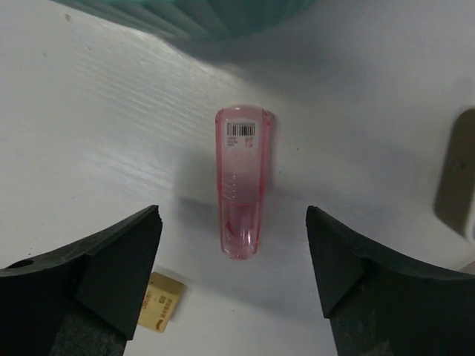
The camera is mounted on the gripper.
How far must the end effector move forward until its tips are level with the small pink eraser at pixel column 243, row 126 (inches)?
1.0
Q: lateral offset of the small pink eraser from the end effector's fingertips. [inches]
0.2 right
